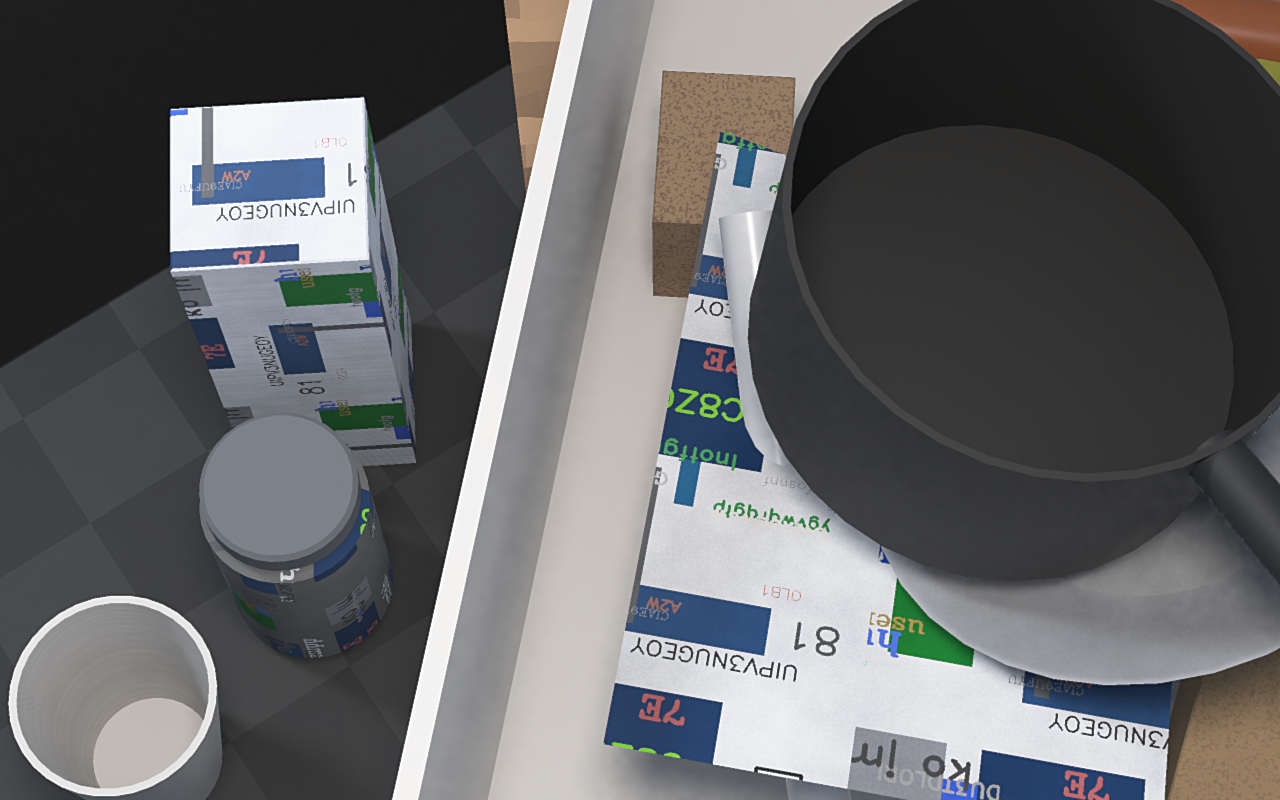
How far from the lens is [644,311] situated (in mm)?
1251

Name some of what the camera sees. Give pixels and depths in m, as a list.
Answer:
- jar (296, 534): 1.080 m
- box (294, 269): 1.034 m

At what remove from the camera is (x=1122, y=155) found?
3.618 ft

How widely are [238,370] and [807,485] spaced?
23.3cm

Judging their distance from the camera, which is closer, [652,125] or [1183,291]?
[1183,291]

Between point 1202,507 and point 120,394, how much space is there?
48.4 centimetres

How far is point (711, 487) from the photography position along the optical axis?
109.8 centimetres

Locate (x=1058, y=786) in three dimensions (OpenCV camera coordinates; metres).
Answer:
(0.156, 0.144, 1.038)

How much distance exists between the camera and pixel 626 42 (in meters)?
1.215

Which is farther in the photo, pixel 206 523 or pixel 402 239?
pixel 402 239

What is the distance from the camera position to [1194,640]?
101.6 cm

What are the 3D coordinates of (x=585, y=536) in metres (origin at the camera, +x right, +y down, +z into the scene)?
(-0.024, 0.060, 1.210)

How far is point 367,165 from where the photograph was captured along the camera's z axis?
41.42 inches

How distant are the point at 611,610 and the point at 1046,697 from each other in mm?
219

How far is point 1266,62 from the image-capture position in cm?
119.4

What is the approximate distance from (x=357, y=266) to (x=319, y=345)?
0.075 metres

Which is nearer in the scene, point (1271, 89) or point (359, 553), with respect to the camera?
point (1271, 89)

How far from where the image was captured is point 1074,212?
3.616 feet
